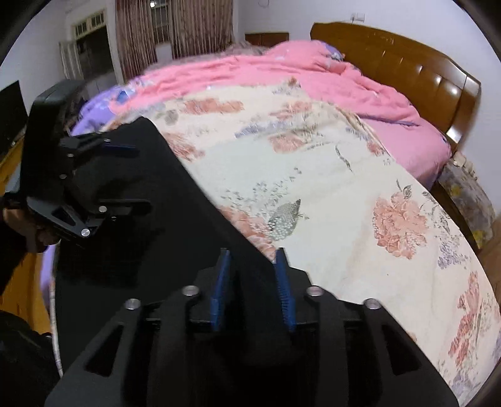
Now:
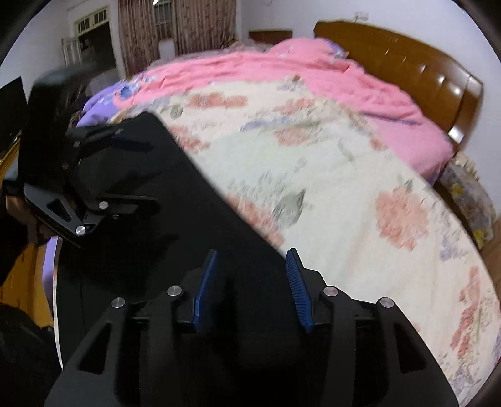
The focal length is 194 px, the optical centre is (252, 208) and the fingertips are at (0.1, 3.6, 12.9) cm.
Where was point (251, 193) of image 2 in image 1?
[246, 203]
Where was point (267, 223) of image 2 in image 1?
[262, 235]
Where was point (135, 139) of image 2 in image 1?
[130, 146]
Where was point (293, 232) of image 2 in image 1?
[289, 242]
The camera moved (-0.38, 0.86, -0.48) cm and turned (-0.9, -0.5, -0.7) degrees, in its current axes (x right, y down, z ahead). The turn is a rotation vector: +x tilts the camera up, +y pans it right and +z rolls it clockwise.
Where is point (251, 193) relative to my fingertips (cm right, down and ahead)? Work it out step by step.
Same point in image 1: (246, 203)
Lens distortion: small
Corrected for the turn = (246, 203) rotated by (0.9, 0.5, 0.7) degrees = (248, 200)
Disparity in y = 200 - 193 = 7 px, too small to triangulate
Estimated depth ≈ 23.3 cm
Right of the camera = (x - centre x) · depth / focal length = (251 - 252) · 23.3 / 194 = -0.1 cm
Down from the camera = (y - centre y) · depth / focal length = (193 - 208) · 23.3 / 194 = -1.8 cm
From the fingertips = (right, down, depth) - fingertips = (-0.1, -1.8, 23.3) - (0.1, 3.6, 12.9) = (-0.2, -5.4, 10.4) cm
Between the fingers? no
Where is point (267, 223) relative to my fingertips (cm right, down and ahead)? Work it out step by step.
Same point in image 1: (262, 235)
Lens distortion: small
Corrected for the turn = (262, 235) rotated by (0.9, 0.5, 0.7) degrees = (263, 232)
Disparity in y = 232 - 223 = 9 px, too small to triangulate
Estimated depth ≈ 20.1 cm
Right of the camera = (x - centre x) · depth / focal length = (267 - 252) · 20.1 / 194 = 1.6 cm
Down from the camera = (y - centre y) · depth / focal length = (223 - 208) · 20.1 / 194 = 1.6 cm
From the fingertips = (right, down, depth) - fingertips = (1.6, 1.6, 20.1) - (0.1, 3.6, 12.9) = (1.5, -2.0, 7.2) cm
Between the fingers? no
